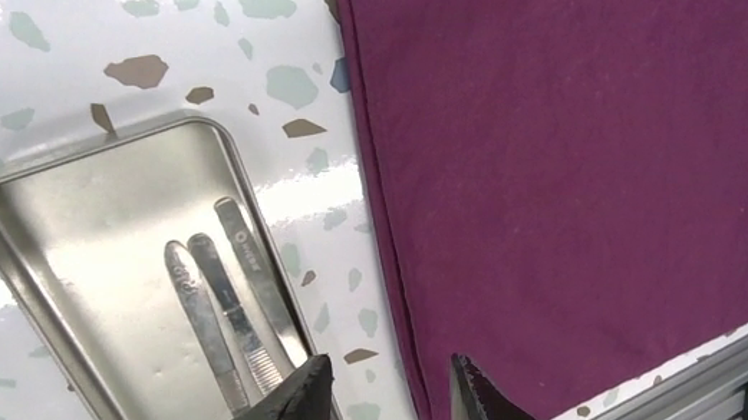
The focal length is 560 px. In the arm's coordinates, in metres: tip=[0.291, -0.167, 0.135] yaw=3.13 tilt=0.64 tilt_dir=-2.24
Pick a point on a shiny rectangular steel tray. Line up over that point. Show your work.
Shiny rectangular steel tray: pixel (76, 228)
Where the gripper would land: (287, 235)
Offset right in the picture ≈ -0.081 m
Offset up in the picture ≈ 0.013 m
Picture right, in the arm's axes = (cos(yaw), sin(yaw)) = (cos(3.13), sin(3.13)) = (-1.000, 0.012)
Picture up, in the arm's axes = (-sin(yaw), cos(yaw)) = (-0.012, -1.000)
Move = offset right * picture right + offset up * picture up = -0.081 * (-1.000, 0.012) + 0.013 * (-0.012, -1.000) = (0.081, -0.014) m
Target = tip + move = (0.291, -0.167) + (0.081, -0.014) = (0.372, -0.181) m
Length of the move = sqrt(0.081^2 + (-0.014)^2) = 0.082 m
Already lined up (within 0.02 m)? 0.082 >= 0.02, so no
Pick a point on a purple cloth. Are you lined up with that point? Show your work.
Purple cloth: pixel (587, 95)
Where the gripper would land: (287, 235)
Offset right in the picture ≈ 0.162 m
Offset up in the picture ≈ 0.060 m
Picture right, in the arm's axes = (cos(yaw), sin(yaw)) = (cos(3.13), sin(3.13)) = (-1.000, 0.012)
Picture up, in the arm's axes = (-sin(yaw), cos(yaw)) = (-0.012, -1.000)
Move = offset right * picture right + offset up * picture up = 0.162 * (-1.000, 0.012) + 0.060 * (-0.012, -1.000) = (-0.163, -0.058) m
Target = tip + move = (0.291, -0.167) + (-0.163, -0.058) = (0.128, -0.225) m
Length of the move = sqrt((-0.163)^2 + (-0.058)^2) = 0.173 m
Lined up (within 0.02 m)? 0.173 >= 0.02, so no
